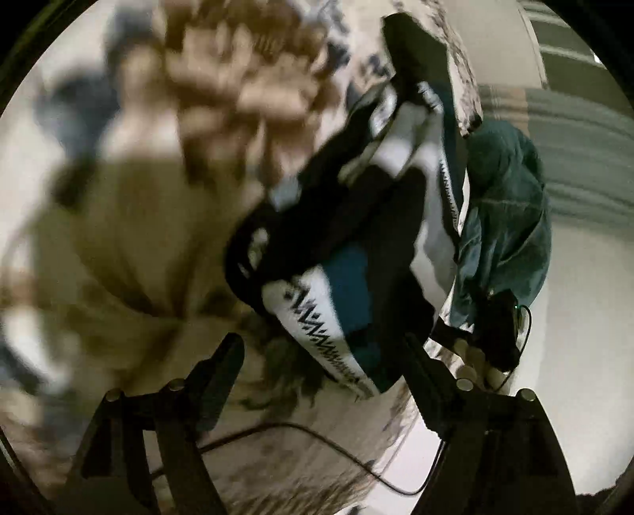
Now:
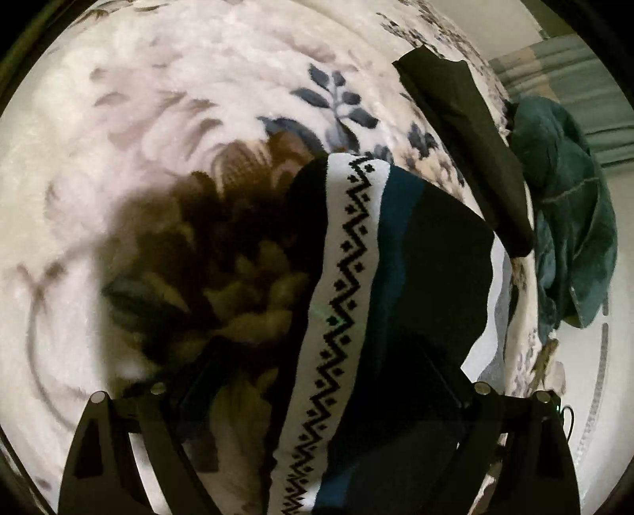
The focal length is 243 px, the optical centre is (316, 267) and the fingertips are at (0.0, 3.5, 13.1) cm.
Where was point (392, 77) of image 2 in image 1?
[377, 23]
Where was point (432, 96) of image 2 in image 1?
[403, 48]
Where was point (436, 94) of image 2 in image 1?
[406, 47]
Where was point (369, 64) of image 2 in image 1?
[361, 8]
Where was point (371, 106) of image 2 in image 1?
[349, 25]
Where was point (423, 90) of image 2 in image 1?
[398, 43]
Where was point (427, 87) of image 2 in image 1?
[402, 40]
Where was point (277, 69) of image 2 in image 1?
out of view
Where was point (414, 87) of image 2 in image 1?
[392, 38]
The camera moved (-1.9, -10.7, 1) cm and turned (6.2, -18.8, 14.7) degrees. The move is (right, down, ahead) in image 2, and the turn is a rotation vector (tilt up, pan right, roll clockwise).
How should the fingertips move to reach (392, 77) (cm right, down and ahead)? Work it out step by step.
Same point in image 1: (377, 23)
Lens distortion: too large to triangulate
Depth by eye ~ 17.6 cm
Right of the camera ~ 7.5 cm
Down from the camera ~ -18.7 cm
From the fingertips = (right, down, depth) - fingertips = (7.5, -18.7, 17.6) - (0.0, 3.5, 13.1) = (7.5, -22.2, 4.5) cm
Would closing now pinch that exact spot? no
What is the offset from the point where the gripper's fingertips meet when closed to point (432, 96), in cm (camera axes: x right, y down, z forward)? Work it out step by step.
Same point in image 1: (403, 48)
Lens distortion: too large to triangulate
Depth by eye ~ 18.0 cm
Right of the camera ~ 11.8 cm
Down from the camera ~ -17.4 cm
From the fingertips = (right, down, depth) - fingertips = (11.8, -17.4, 18.0) - (0.0, 3.5, 13.1) = (11.8, -20.9, 4.9) cm
Would closing now pinch that exact spot? no
